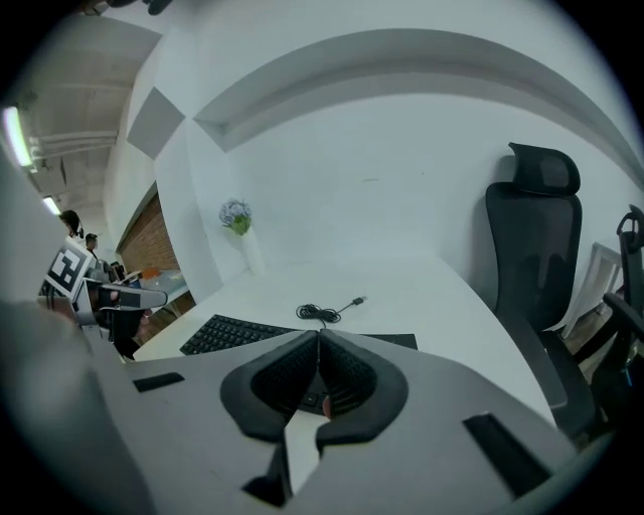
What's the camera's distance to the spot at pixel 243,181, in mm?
The camera is 580 mm from the spot at pixel 243,181.
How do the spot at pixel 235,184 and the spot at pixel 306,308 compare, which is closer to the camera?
The spot at pixel 306,308 is closer.
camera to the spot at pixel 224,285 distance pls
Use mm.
The camera is 548 mm from the spot at pixel 224,285.
